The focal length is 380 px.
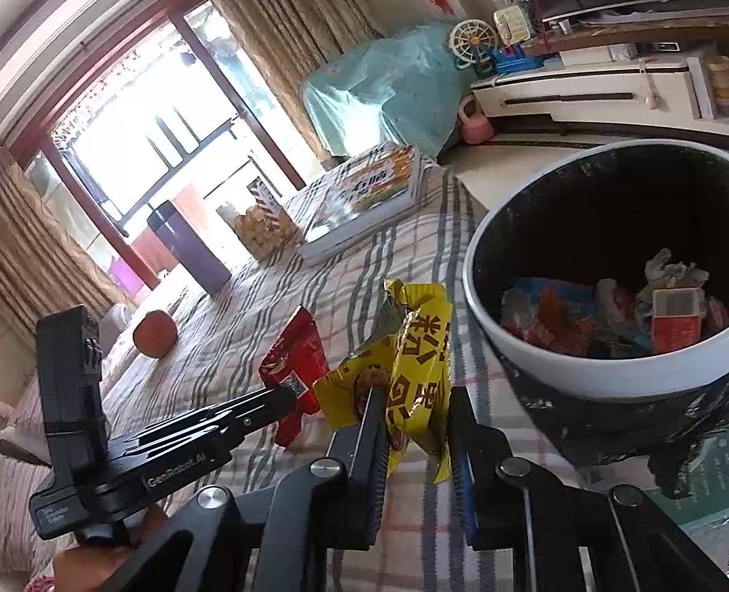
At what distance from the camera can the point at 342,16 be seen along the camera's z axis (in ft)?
7.264

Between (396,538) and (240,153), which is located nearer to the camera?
(396,538)

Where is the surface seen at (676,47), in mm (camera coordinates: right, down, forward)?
(970, -835, 683)

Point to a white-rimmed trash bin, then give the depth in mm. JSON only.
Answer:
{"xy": [528, 357], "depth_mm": 152}

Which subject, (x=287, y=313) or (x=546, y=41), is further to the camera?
(x=546, y=41)

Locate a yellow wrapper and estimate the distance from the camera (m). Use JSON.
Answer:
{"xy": [416, 344], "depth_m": 0.110}

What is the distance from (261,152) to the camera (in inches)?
102.60

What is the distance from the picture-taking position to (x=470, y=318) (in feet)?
0.682

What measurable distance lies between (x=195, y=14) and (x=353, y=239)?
3026 mm

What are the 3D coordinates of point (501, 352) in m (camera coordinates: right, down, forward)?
(0.069, 0.029, 0.179)

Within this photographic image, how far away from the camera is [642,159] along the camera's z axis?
204mm

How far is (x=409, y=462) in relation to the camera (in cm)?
17.2

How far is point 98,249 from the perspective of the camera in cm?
254.1

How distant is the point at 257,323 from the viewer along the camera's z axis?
0.420 meters

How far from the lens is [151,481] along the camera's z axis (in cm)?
13.0

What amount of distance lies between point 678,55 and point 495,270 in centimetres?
124.4

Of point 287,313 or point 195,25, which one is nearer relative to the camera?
point 287,313

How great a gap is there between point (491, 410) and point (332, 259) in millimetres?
288

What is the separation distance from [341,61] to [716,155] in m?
2.512
